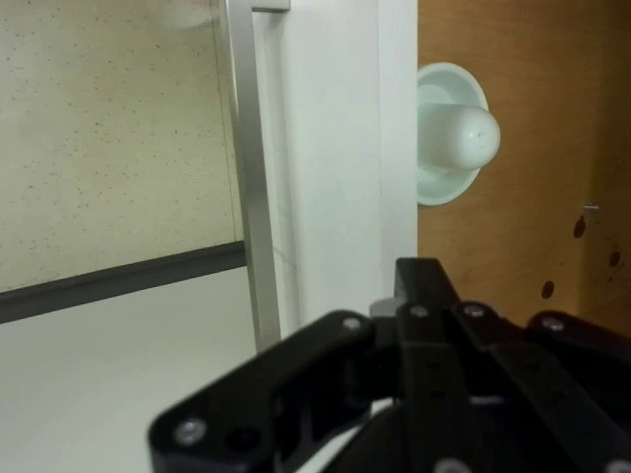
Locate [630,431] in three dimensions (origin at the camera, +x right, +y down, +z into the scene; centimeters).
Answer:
(6.6, 4.1, 9.9)

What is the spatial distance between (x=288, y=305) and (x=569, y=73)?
1.109ft

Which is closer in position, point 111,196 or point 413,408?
point 413,408

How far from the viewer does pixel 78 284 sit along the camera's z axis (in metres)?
0.913

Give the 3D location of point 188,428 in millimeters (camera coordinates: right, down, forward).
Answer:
(-23, 34, 86)

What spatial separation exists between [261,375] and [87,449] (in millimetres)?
618

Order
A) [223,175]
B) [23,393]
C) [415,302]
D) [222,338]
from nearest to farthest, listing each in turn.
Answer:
[415,302], [23,393], [222,338], [223,175]

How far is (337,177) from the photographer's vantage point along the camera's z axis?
0.231 meters

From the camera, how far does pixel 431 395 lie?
0.287 ft

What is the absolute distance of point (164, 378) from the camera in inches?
28.05

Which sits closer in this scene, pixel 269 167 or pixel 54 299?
pixel 269 167

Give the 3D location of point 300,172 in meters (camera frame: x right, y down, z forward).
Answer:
(-0.008, -0.035, 0.260)

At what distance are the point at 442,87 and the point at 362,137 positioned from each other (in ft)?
0.538

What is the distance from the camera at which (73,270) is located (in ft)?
3.058

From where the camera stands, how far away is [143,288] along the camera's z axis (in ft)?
3.042

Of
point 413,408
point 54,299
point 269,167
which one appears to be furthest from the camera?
point 54,299

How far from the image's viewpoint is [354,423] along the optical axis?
0.119m

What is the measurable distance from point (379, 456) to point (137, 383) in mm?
700

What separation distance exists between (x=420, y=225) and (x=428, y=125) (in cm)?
8.5

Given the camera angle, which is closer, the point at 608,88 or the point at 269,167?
the point at 269,167

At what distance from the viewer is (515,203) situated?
1.424ft

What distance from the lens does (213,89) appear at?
3.256ft

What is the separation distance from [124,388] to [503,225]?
56.3cm
